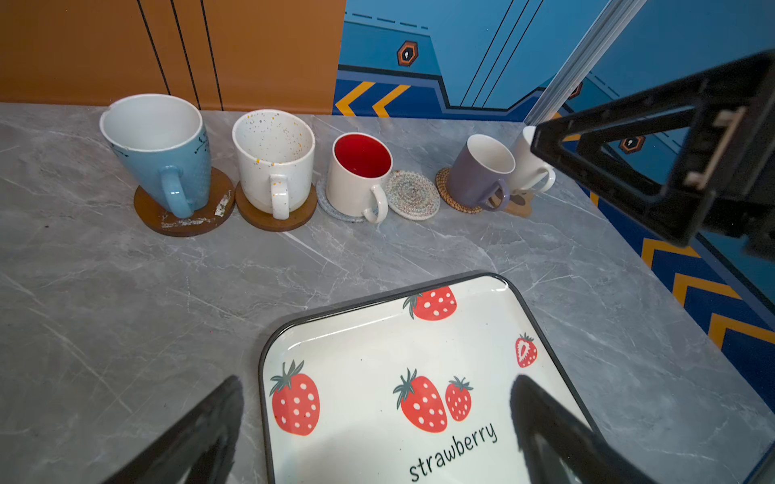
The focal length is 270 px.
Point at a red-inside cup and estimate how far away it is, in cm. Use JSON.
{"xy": [361, 153], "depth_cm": 39.8}
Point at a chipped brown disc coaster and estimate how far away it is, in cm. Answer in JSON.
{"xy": [211, 215], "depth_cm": 34.3}
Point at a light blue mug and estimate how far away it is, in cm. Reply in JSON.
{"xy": [151, 126], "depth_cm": 29.3}
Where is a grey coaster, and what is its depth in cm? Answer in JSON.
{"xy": [324, 204], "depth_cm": 40.8}
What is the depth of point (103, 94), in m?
0.418
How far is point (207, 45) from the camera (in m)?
0.415
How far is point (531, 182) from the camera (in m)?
0.490
